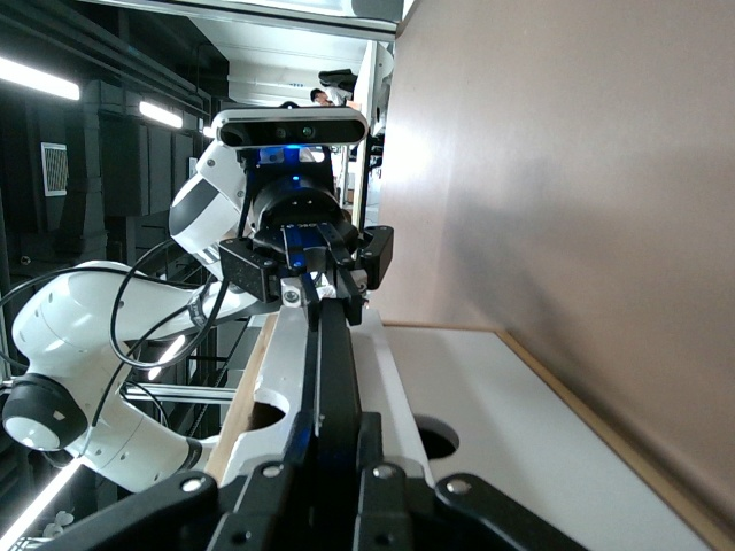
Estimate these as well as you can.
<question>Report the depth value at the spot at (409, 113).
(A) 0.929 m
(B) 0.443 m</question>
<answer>A</answer>
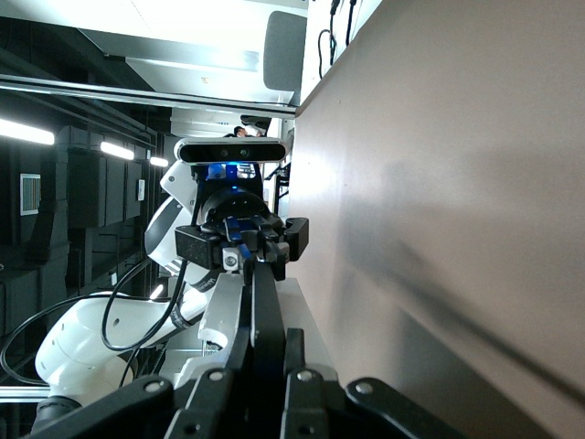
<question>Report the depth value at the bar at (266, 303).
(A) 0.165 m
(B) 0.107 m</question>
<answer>A</answer>
